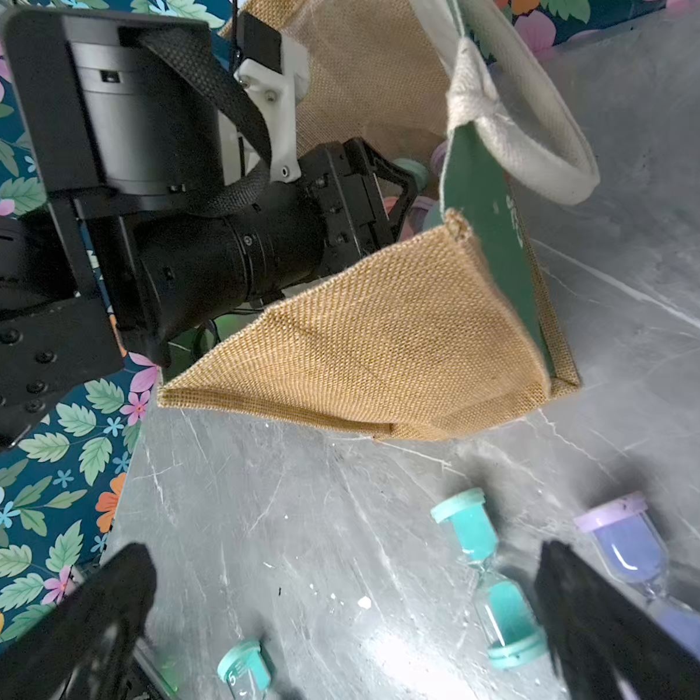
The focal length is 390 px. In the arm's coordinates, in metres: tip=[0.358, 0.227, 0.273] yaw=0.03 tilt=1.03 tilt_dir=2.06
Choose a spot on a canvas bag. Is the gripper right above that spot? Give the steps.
Canvas bag: pixel (403, 351)
Where the gripper would land: (549, 540)
Error right in the picture ≈ -0.023 m
Error up in the picture ≈ 0.090 m
Picture right, in the arm's axes = (cos(yaw), sin(yaw)) = (cos(0.03), sin(0.03)) = (1.000, 0.030)
Picture up, in the arm's axes = (-sin(yaw), cos(yaw)) = (-0.030, 1.000)
Move = error right × picture right + error up × picture up = -0.023 × (1.000, 0.030) + 0.090 × (-0.030, 1.000) = (-0.026, 0.089) m
Target = tip + move = (0.358, 0.227) + (-0.026, 0.089) = (0.332, 0.316) m
Distance to move = √((-0.026)² + 0.089²) = 0.093 m
Lined up (within 0.02 m)? 0.093 ≥ 0.02, so no
